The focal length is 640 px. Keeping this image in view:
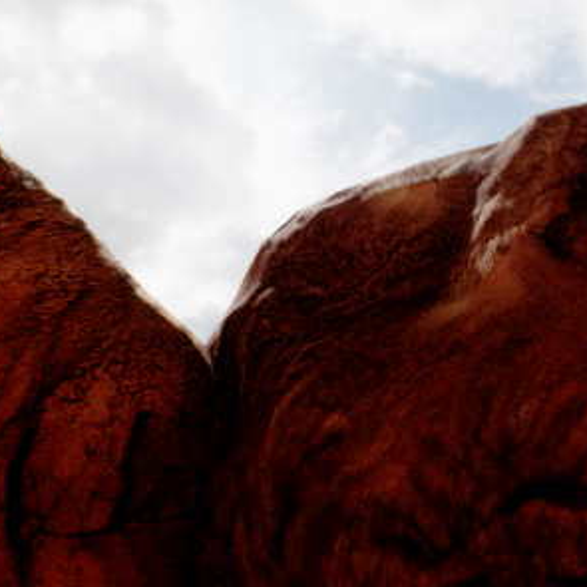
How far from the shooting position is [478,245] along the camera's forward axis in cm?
876

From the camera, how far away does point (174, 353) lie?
1271 centimetres

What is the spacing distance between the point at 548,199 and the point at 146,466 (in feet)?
26.7

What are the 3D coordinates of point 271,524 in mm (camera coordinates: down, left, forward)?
(3227, 228, 9366)

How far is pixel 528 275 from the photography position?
7504 millimetres

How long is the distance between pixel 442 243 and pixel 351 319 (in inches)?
77.9

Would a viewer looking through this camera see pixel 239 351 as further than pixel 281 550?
Yes

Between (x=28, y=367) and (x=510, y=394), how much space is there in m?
7.37

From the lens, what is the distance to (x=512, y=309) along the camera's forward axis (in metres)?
7.43

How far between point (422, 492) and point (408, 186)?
20.5 feet

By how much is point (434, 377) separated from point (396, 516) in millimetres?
1710

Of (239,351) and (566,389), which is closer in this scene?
(566,389)

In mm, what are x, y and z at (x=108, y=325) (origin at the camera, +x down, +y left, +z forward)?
(517, 3165, 11968)

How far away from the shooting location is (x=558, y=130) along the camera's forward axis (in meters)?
8.98

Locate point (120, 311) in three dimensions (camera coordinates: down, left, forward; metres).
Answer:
(0.28, 3.06, 12.32)

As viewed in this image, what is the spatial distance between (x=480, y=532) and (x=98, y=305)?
8.10 meters

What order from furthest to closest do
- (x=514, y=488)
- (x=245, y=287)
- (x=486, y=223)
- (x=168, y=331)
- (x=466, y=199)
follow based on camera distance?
(x=245, y=287), (x=168, y=331), (x=466, y=199), (x=486, y=223), (x=514, y=488)

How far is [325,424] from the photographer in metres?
9.19

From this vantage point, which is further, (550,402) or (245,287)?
(245,287)

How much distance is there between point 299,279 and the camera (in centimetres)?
1279

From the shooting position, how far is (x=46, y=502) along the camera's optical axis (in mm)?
10155

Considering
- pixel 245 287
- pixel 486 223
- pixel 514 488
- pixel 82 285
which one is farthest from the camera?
pixel 245 287

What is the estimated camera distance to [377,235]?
11.8 meters
